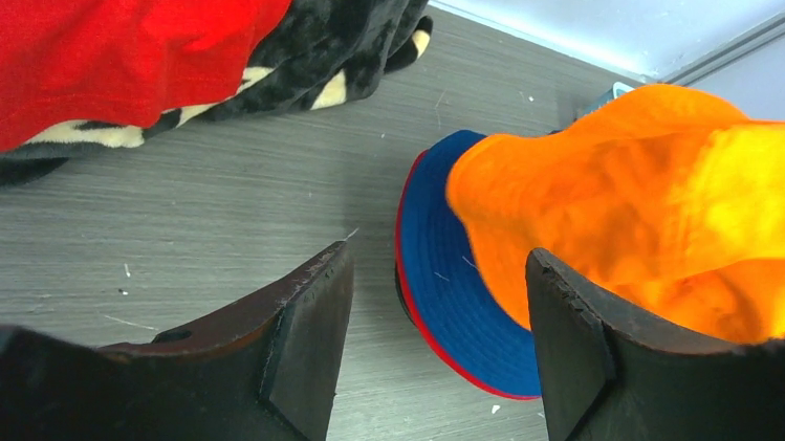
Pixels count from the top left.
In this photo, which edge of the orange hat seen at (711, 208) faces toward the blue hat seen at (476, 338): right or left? left
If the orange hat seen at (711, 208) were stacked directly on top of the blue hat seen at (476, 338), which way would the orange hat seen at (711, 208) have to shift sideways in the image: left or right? left
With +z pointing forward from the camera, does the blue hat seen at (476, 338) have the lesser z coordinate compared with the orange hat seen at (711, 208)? no
